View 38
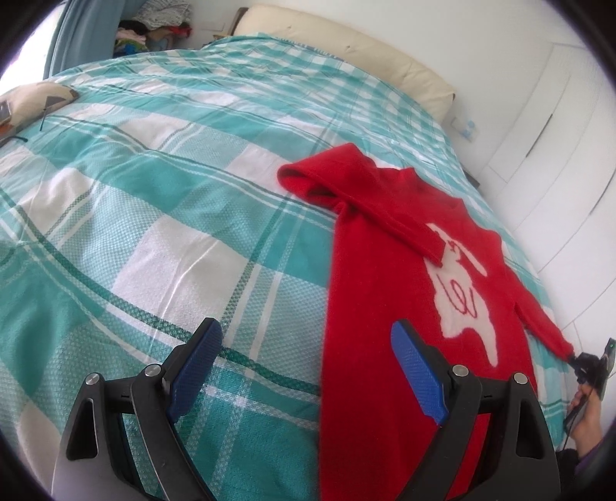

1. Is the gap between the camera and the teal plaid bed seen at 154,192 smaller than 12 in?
yes
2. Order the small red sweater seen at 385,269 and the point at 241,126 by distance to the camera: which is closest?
It looks like the small red sweater seen at 385,269 is nearer.
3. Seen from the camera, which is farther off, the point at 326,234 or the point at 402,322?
I think the point at 326,234.
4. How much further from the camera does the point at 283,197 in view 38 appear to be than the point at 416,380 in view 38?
The point at 283,197 in view 38 is farther by 6.1 in.
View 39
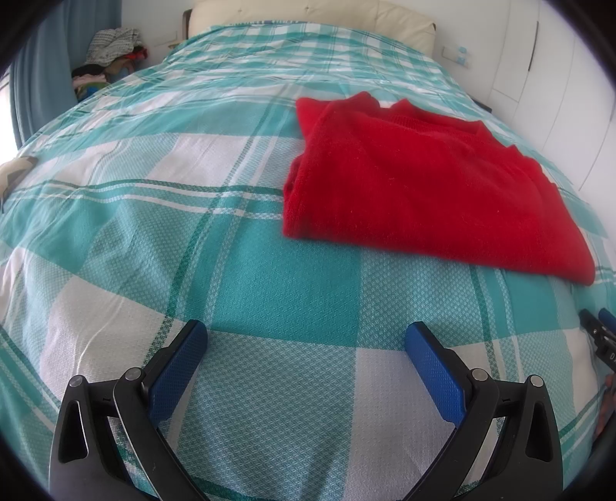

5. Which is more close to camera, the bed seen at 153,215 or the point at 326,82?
The bed seen at 153,215 is closer.
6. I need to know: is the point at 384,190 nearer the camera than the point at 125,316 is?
no
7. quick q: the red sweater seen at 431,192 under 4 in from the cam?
no
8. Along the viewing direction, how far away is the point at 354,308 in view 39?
Estimated at 4.0 in.
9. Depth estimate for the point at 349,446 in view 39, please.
Roughly 2.6 in.
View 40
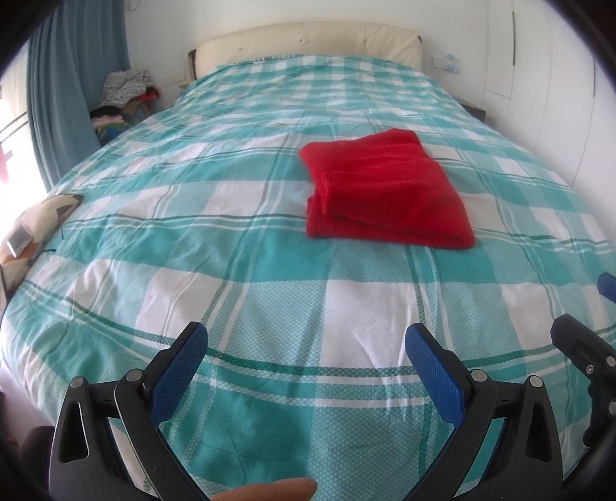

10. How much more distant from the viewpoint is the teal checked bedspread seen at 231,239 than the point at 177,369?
Around 6.9 in, I think.
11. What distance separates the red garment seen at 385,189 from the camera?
8.4 in, roughly.
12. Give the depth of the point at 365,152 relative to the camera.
Looks like 12.7 in.
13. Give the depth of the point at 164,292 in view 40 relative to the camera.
I'd estimate 7.6 in.
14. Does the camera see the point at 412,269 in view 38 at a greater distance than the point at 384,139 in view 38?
no
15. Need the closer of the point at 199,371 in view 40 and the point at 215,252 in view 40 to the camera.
It's the point at 199,371 in view 40.
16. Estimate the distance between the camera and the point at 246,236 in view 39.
The camera is 5.0 in from the point at 246,236 in view 39.
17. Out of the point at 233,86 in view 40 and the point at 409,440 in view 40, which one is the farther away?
The point at 233,86 in view 40 lies farther out.
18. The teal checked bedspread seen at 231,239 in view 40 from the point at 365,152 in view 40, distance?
approx 9.0 in
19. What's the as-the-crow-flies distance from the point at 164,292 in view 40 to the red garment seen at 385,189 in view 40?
Estimated: 9.1 in.
